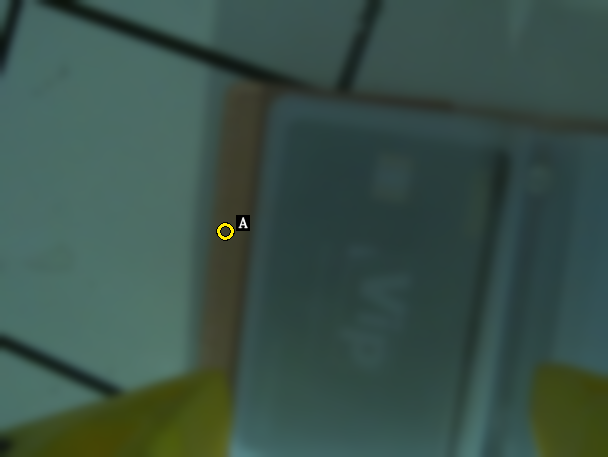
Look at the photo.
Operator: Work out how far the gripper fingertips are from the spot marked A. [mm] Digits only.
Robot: 58
